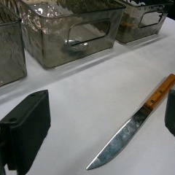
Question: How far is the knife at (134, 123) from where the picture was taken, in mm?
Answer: 183 millimetres

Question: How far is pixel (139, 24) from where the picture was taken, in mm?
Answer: 313 millimetres

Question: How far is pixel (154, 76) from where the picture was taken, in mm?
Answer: 260 millimetres

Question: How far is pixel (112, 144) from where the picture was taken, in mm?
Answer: 161 millimetres

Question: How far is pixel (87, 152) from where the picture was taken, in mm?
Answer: 152 millimetres

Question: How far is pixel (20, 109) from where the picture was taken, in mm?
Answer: 74 millimetres

